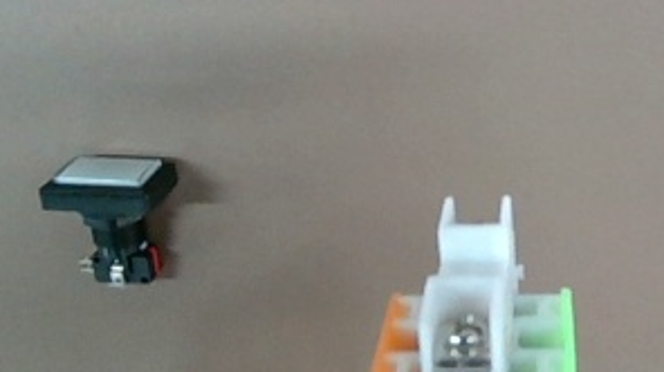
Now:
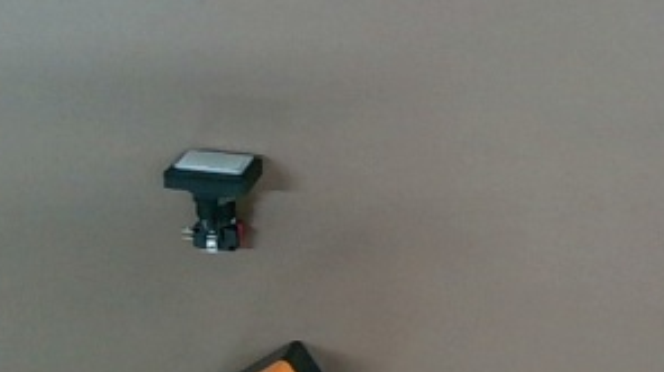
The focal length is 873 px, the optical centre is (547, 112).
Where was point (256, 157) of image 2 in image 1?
[167, 162]
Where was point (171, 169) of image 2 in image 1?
[50, 184]
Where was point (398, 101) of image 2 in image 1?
[345, 78]
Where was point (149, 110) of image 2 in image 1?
[24, 108]
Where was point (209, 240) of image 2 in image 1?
[114, 272]
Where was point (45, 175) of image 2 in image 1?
out of view
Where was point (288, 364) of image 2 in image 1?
out of view
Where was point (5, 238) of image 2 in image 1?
out of view
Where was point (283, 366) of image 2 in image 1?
out of view
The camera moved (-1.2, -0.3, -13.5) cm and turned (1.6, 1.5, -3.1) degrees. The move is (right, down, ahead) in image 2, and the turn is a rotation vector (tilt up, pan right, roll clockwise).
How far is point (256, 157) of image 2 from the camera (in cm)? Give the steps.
Match in image 1: (167, 162)
Lens distortion: small
Without the rotation = (167, 162) rotated by (-1.6, -1.5, 3.1) degrees = (136, 166)
Shift in x = 136 - 256 = -120 px
Pixels from centre = 136 - 547 = -411 px
Depth = (focal length * move right - pixels from centre * move ahead) / shift = (873 * (-1.2) - (-411) * (-13.5)) / (-120) = (-1047.6 - 5548.5) / (-120) = -6596.1 / (-120) = 55.0 cm
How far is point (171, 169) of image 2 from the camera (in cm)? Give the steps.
Match in image 1: (50, 184)
Lens distortion: small
Without the rotation = (50, 184) rotated by (-1.6, -1.5, 3.1) degrees = (14, 182)
Shift in x = 14 - 171 = -157 px
Pixels from centre = 14 - 547 = -533 px
Depth = (focal length * move right - pixels from centre * move ahead) / shift = (873 * (-1.2) - (-533) * (-13.5)) / (-157) = (-1047.6 - 7195.5) / (-157) = -8243.1 / (-157) = 52.5 cm
